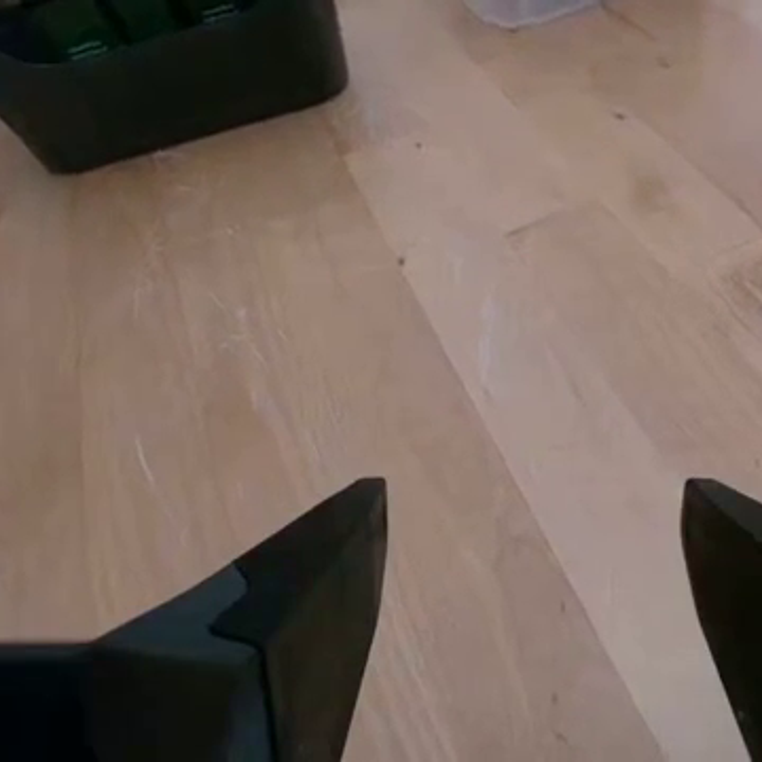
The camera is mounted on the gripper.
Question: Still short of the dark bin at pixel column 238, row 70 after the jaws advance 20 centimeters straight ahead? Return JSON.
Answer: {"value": true}

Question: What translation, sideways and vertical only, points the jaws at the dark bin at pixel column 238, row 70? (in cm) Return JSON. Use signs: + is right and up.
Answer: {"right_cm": -13.1, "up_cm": 8.5}

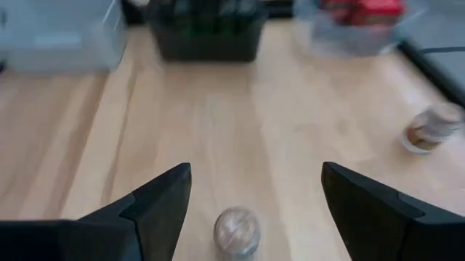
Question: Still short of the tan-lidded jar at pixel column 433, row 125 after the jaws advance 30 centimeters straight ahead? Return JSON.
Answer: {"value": false}

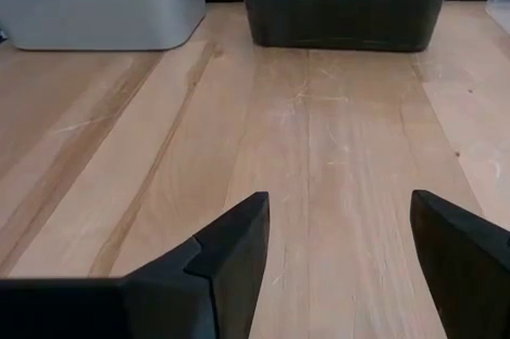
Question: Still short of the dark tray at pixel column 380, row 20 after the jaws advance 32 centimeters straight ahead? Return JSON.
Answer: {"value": false}

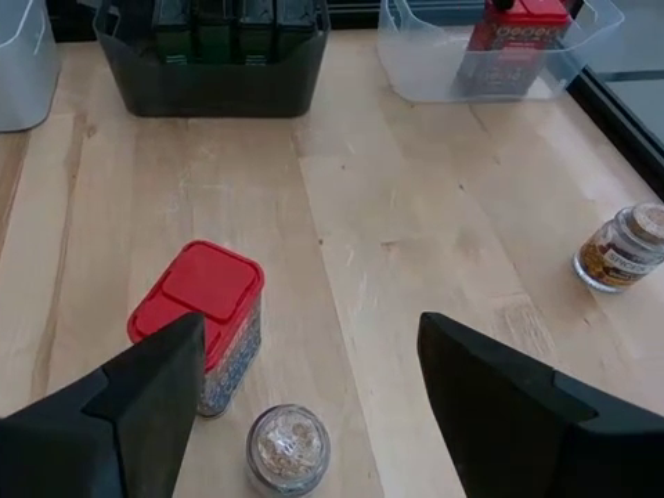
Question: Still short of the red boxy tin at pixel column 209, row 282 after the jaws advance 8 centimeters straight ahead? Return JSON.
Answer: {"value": true}

